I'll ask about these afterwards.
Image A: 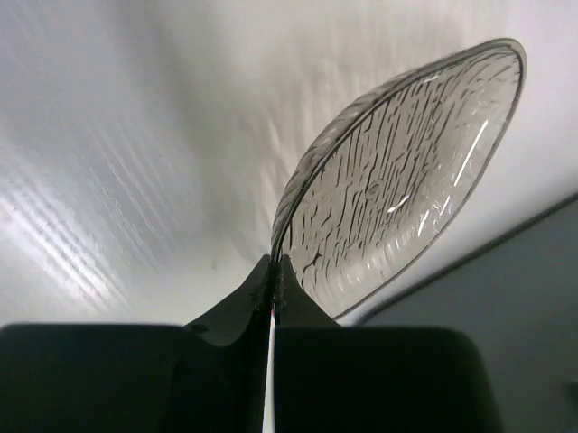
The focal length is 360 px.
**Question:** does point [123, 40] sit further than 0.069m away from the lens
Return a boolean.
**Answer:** True

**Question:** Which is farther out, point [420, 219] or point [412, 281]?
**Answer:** Point [412, 281]

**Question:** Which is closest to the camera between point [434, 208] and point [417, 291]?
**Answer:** Point [434, 208]

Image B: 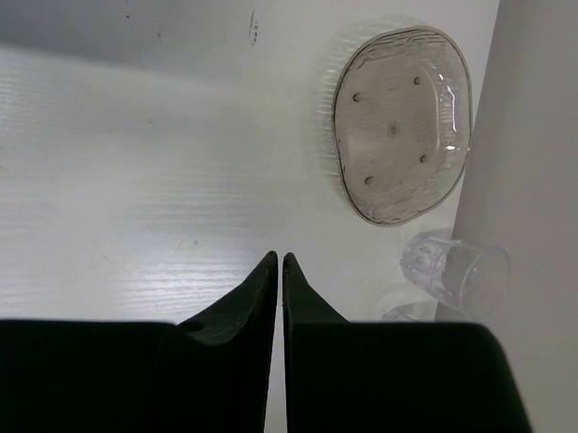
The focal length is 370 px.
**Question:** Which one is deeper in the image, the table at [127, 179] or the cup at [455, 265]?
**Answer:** The cup

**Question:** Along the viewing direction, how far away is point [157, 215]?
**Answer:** Approx. 0.221m

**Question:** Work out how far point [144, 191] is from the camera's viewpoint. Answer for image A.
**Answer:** Approx. 0.141m

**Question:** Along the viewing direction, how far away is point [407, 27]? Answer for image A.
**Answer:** Approx. 0.147m

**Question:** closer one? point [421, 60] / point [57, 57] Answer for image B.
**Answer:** Point [57, 57]

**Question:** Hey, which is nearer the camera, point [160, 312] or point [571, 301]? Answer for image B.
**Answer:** Point [160, 312]

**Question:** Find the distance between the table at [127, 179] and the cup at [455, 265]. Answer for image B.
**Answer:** Approx. 0.250m

